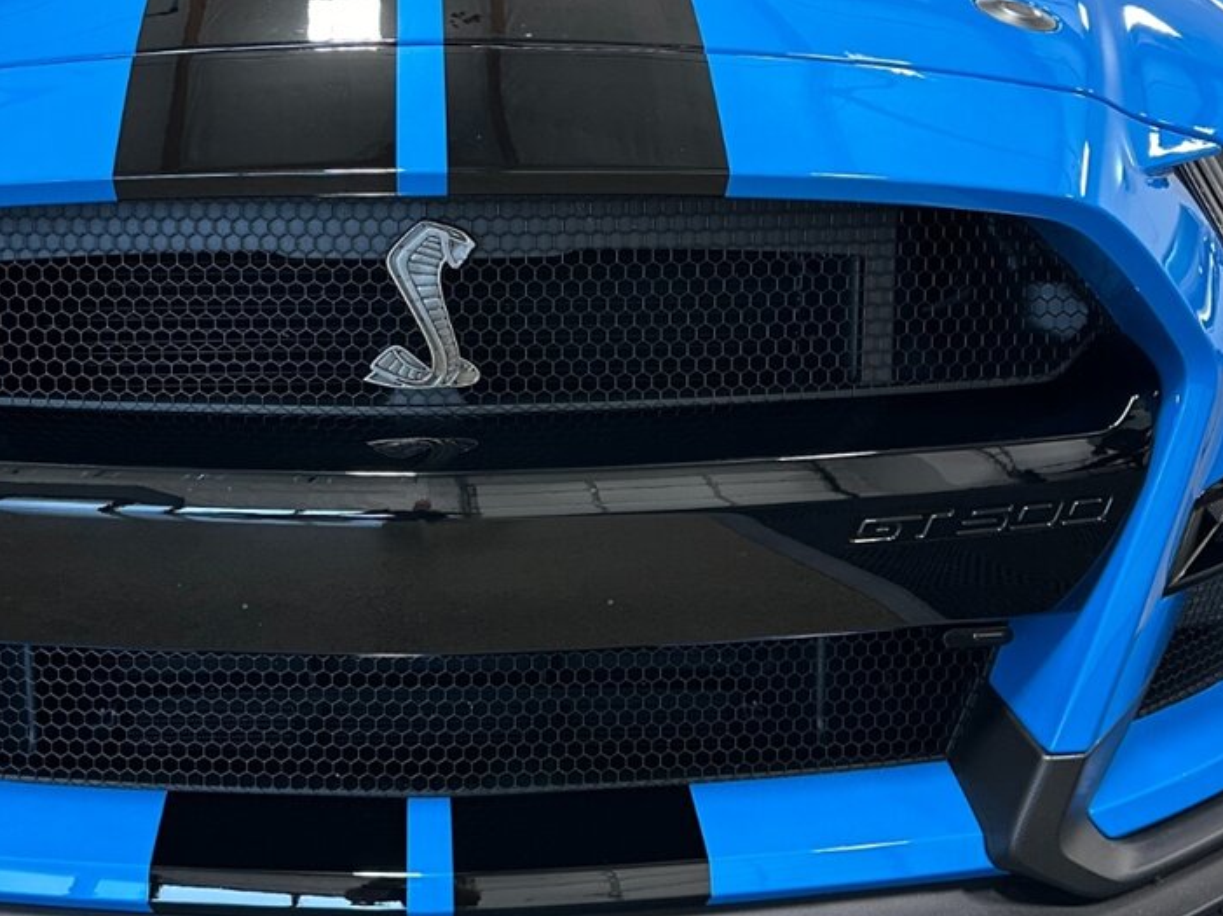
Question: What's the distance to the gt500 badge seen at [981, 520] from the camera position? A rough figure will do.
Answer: 6 ft

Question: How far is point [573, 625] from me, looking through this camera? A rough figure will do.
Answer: 6 ft

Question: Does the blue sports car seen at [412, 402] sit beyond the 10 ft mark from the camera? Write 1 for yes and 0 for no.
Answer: 0

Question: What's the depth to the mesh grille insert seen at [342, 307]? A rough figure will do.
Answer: 6 ft

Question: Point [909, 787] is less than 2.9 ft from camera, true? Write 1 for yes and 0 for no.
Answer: 0

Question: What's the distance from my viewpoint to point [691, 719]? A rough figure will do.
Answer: 6 ft

